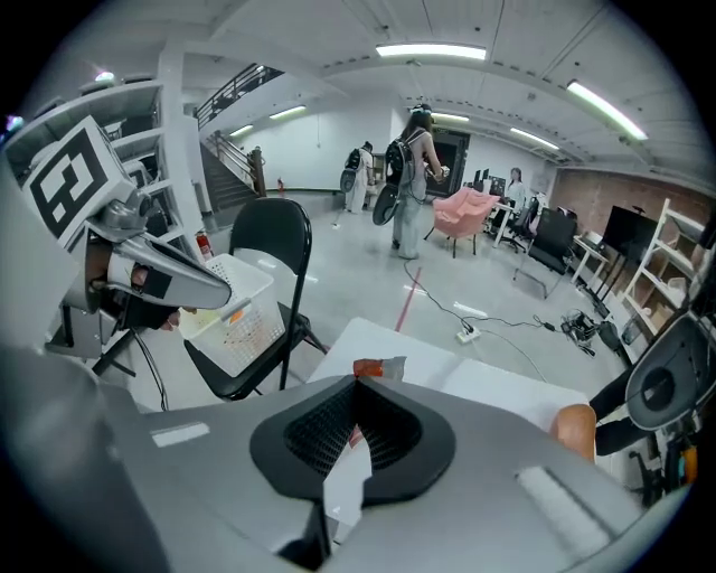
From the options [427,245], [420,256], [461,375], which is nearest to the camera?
[461,375]

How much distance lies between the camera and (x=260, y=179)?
3369mm

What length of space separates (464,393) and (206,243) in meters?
2.268

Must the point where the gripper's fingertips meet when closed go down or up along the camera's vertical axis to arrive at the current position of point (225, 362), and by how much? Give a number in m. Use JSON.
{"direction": "down", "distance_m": 0.125}

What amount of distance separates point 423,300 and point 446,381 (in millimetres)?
975

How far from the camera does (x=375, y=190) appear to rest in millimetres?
3322

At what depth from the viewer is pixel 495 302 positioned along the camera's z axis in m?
1.326

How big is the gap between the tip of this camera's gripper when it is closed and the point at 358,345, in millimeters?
394

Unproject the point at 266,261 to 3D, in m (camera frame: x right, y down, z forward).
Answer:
(-1.019, -0.343, 1.734)

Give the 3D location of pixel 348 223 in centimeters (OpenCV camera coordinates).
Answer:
(-17.3, -119.4, 280.8)

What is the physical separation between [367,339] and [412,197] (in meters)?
1.576

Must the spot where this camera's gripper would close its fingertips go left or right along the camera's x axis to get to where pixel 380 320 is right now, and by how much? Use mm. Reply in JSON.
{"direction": "right", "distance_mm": 161}

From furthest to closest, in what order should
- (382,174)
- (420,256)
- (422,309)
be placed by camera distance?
(382,174) → (420,256) → (422,309)

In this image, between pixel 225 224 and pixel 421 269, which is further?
pixel 225 224

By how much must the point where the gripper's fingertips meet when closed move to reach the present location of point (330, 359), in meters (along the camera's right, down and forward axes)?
(-0.070, 0.133, 0.338)

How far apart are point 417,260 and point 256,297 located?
1.792 metres

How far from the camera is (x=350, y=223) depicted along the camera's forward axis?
2812 mm

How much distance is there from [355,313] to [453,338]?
0.697 metres

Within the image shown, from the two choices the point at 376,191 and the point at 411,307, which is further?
the point at 376,191

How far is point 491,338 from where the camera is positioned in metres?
1.017

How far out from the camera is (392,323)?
112.0 centimetres

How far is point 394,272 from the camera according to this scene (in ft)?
5.338

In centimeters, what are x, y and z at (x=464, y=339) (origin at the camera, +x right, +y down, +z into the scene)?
(69.1, 30.9, 97.3)

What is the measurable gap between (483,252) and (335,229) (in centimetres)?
234.1

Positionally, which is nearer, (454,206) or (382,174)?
(454,206)

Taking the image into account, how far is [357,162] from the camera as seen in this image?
2735mm

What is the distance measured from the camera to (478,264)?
6.185ft
